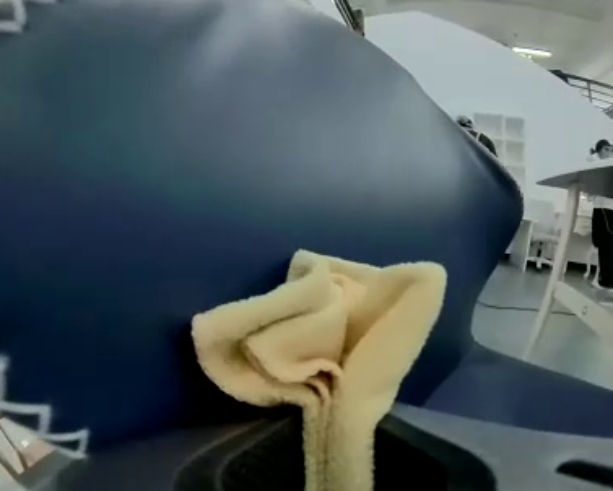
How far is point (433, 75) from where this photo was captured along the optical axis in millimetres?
2909

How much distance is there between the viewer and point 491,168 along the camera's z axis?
11.77 inches

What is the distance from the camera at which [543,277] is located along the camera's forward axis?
6.725 feet

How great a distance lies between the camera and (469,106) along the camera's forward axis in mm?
2747

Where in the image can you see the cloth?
[330, 332]

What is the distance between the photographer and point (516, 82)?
95.35 inches

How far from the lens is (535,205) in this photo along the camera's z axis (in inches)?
98.62

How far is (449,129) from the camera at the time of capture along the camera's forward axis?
28.5 centimetres

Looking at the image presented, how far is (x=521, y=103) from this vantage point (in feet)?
7.983
